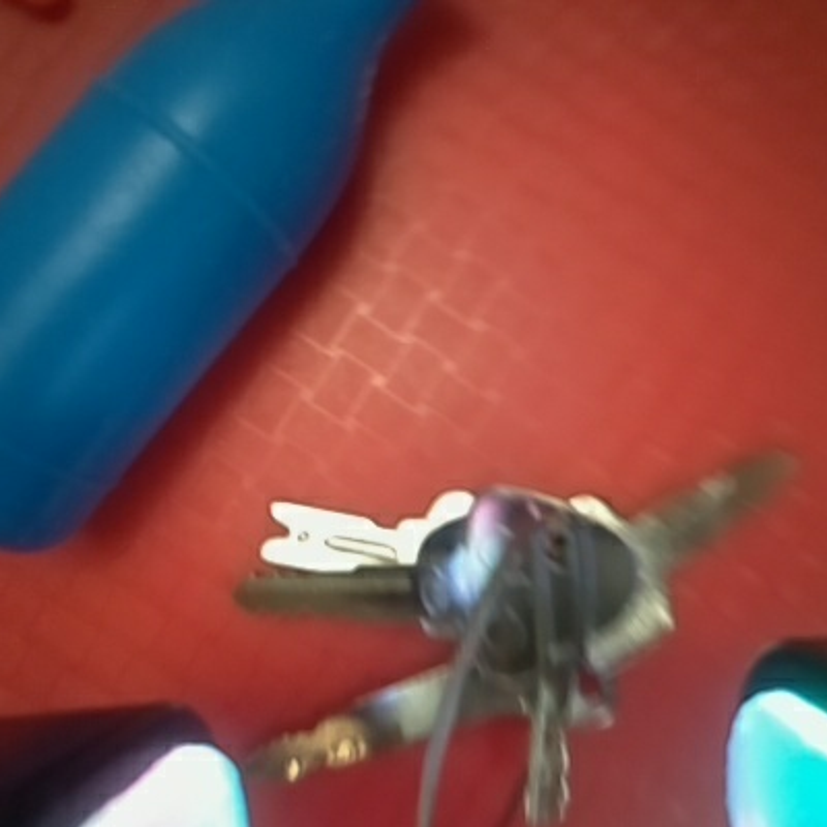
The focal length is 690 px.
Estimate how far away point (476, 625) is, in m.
0.099
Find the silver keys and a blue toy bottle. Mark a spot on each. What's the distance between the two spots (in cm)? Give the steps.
Silver keys: pixel (507, 588), depth ≈ 9.8 cm
Blue toy bottle: pixel (114, 267), depth ≈ 7.9 cm
Difference across the image ≈ 6.2 cm
Depth difference = 9.8 - 7.9 = 1.9 cm
Straight-line distance = √(difference across the image² + depth difference²) = √(6.2² + 1.9²) = 6.5 cm
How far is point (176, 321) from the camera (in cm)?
8.5
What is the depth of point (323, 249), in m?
0.110
